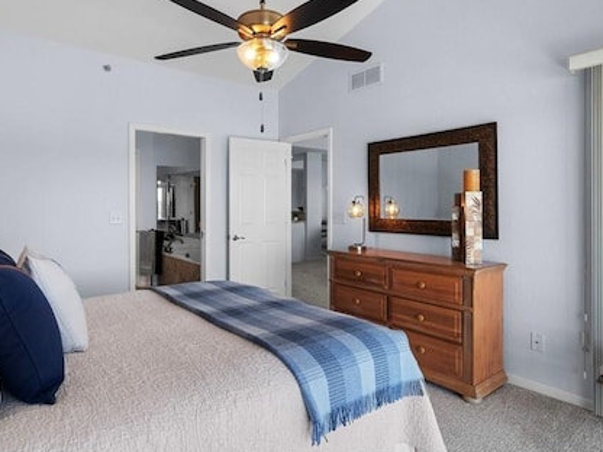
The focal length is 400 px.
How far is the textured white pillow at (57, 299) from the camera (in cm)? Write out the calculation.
Edges: (26, 247), (82, 351)
True size ≈ 44.4 cm
Size in the image = sqrt((82 - 26)^2 + (351 - 247)^2) = 118 px
Distance from the camera = focal length * true size / size in the image = 400 * 44.4 / 118 = 150.5 cm
